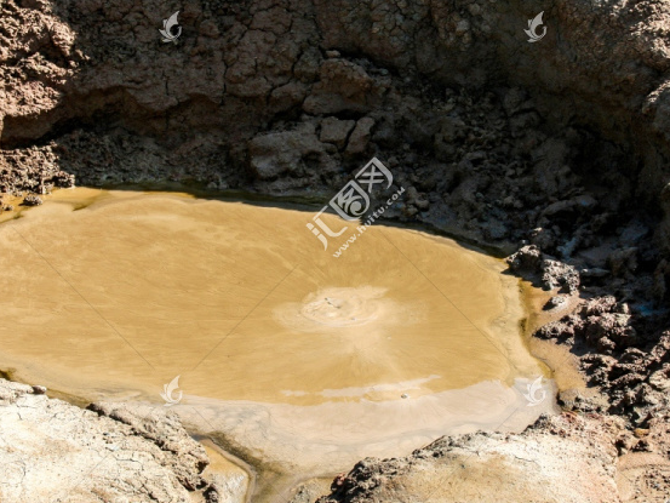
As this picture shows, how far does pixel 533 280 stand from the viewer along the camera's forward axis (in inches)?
295

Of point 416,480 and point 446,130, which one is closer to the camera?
point 416,480

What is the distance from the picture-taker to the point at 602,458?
17.0 ft

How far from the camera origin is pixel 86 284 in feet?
23.9

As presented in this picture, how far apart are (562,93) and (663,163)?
1.29 m

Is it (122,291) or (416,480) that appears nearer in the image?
(416,480)

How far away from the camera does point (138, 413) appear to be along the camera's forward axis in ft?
19.1

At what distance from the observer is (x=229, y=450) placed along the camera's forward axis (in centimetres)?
571

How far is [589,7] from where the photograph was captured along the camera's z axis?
793 centimetres

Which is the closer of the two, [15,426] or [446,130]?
[15,426]

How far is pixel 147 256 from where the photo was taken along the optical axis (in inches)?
302

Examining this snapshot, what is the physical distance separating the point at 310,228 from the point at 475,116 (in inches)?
79.5

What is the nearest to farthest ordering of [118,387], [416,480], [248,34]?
[416,480] → [118,387] → [248,34]

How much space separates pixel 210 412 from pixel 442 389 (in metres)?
1.56

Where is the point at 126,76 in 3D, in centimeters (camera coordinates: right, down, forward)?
(-211, -177, 911)

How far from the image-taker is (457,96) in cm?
889

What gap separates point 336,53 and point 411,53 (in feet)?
2.48

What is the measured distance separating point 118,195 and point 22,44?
1.80 meters

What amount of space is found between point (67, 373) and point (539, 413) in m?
3.22

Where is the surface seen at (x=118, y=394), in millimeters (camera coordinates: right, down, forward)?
(-1443, 949, 6103)

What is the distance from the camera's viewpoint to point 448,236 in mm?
8154

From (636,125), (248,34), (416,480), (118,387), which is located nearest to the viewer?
(416,480)

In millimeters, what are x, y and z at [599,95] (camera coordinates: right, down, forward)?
(2363, -1398, 7968)
